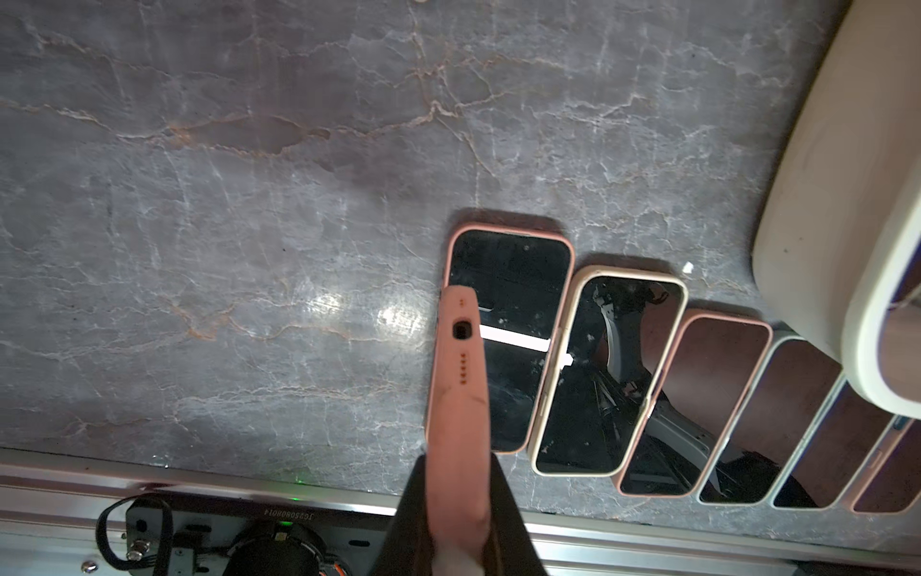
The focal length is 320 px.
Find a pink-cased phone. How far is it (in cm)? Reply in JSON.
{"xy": [458, 457], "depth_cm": 6.2}
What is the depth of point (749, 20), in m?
0.17
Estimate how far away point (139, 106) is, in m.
0.15
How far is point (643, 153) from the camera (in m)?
0.18
